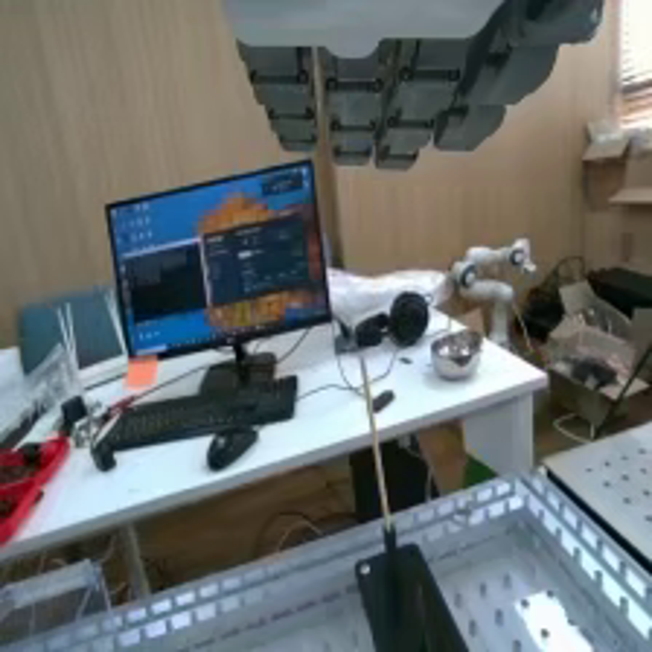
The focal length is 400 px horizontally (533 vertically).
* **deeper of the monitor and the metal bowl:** the monitor
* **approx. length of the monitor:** 55 centimeters
